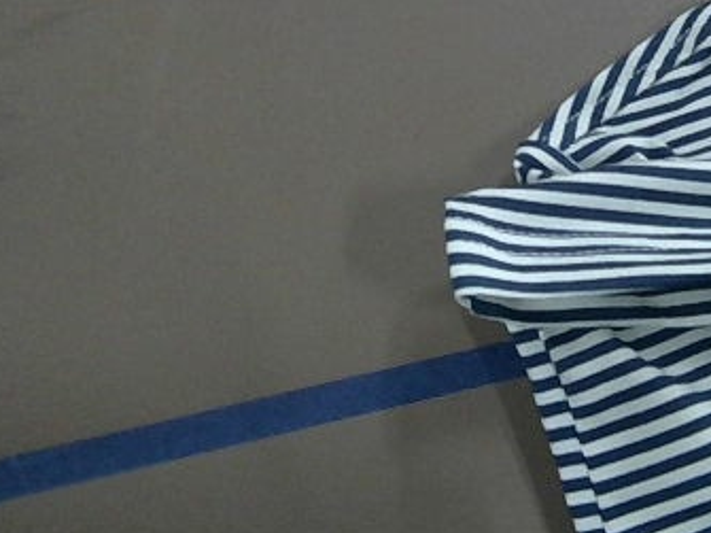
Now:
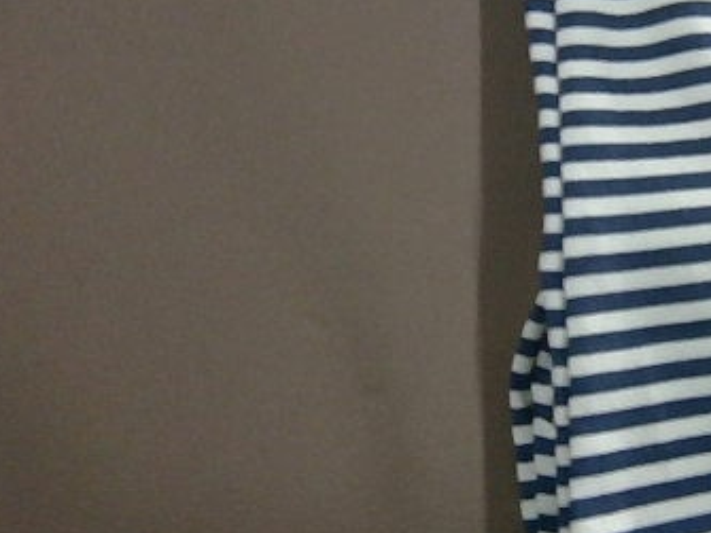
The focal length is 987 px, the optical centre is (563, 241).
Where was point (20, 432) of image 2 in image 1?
out of view
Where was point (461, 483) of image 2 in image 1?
out of view
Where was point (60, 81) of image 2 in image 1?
out of view
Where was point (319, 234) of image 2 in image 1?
out of view
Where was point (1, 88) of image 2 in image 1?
out of view
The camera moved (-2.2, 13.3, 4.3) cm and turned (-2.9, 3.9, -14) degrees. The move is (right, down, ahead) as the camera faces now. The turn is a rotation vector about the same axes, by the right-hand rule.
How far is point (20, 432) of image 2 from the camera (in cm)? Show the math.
Same point in image 1: out of view, so can't triangulate
Depth: about 15.6 cm
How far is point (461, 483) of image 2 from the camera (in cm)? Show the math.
Same point in image 1: out of view, so can't triangulate
Depth: about 17.0 cm
